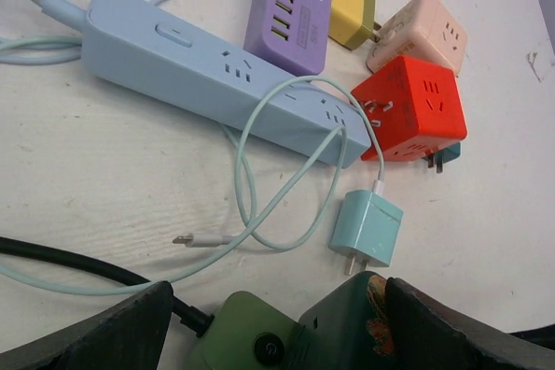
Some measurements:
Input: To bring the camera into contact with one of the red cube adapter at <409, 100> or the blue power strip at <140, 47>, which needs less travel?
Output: the blue power strip
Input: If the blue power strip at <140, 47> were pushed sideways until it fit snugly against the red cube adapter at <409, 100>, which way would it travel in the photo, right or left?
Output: right
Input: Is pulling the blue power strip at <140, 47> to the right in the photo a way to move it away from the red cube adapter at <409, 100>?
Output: no
